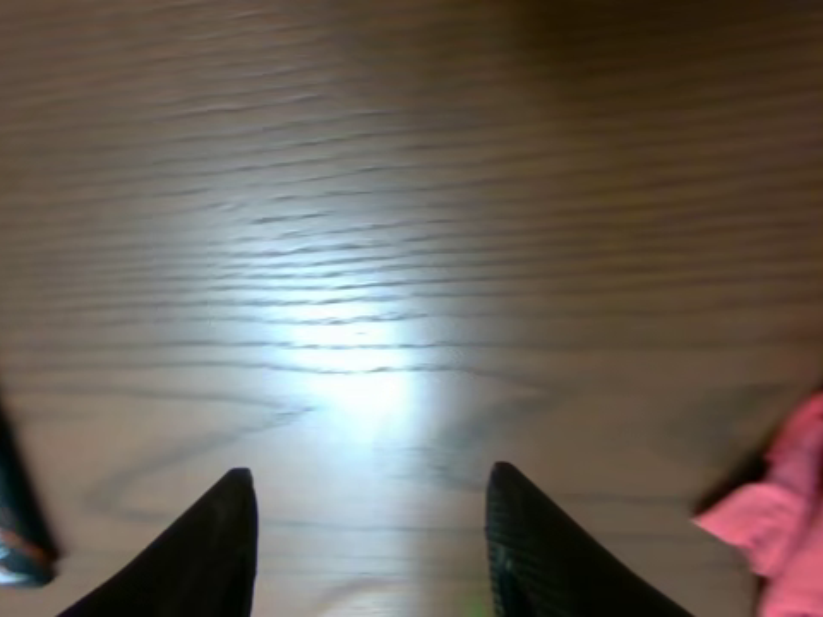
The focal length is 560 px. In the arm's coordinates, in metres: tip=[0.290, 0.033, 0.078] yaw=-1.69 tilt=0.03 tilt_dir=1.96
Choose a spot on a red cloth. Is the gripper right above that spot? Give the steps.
Red cloth: at (820, 523)
Going straight down, the gripper lands at: (377, 290)
Error right in the picture ~ 0.152 m
Error up in the picture ~ -0.075 m
Picture right, in the arm's axes = (cos(yaw), sin(yaw)) = (cos(-1.69), sin(-1.69)) = (-0.119, -0.993)
Picture up, in the arm's axes = (-sin(yaw), cos(yaw)) = (0.993, -0.119)
Move = error right * picture right + error up * picture up = 0.152 * (-0.119, -0.993) + (-0.075) * (0.993, -0.119) = (-0.093, -0.142) m
Goal = tip + move = (0.290, 0.033) + (-0.093, -0.142) = (0.197, -0.109) m
Length of the move = sqrt((-0.093)**2 + (-0.142)**2) = 0.170 m
Lined up (within 0.02 m)? 0.170 >= 0.02, so no
